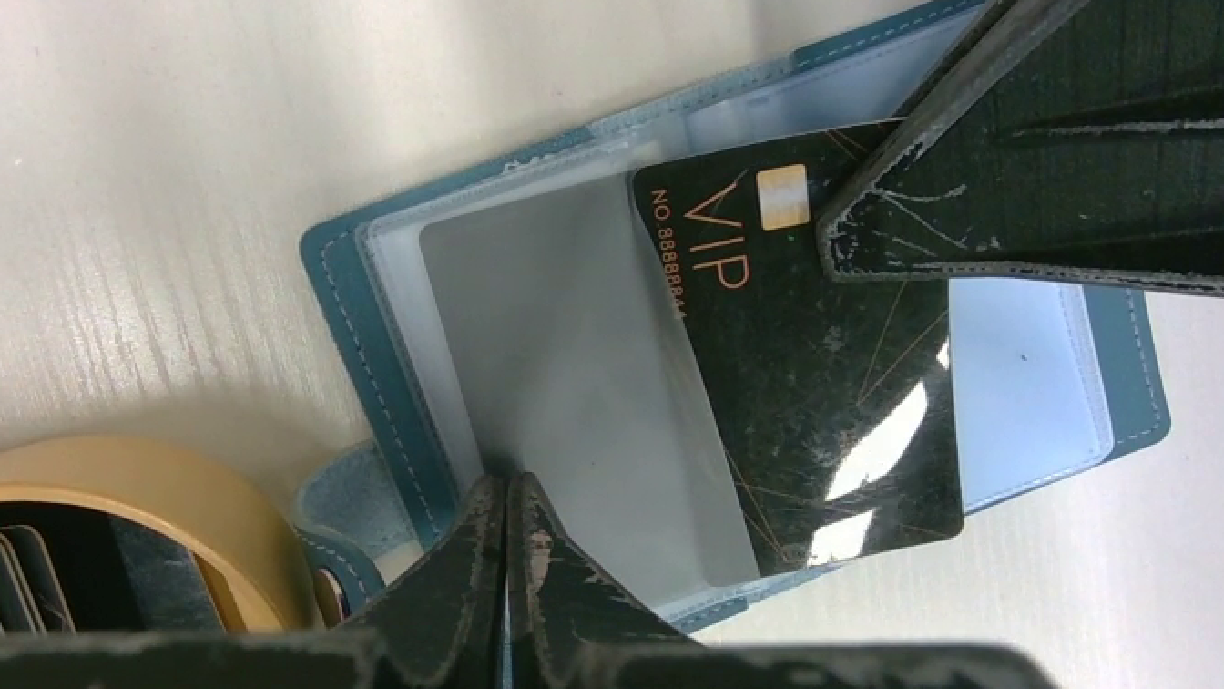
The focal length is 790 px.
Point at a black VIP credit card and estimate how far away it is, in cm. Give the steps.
Pixel: (824, 354)
Edges: (758, 144), (890, 548)
Apparent span = sqrt((890 - 758)^2 + (548 - 144)^2) = 425 px
True span ≈ 8.5 cm
Distance from the camera = focal length * true span / apparent span = 790 * 8.5 / 425 = 15.8 cm
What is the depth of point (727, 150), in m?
0.142
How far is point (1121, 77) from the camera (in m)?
0.102
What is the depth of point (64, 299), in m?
0.140
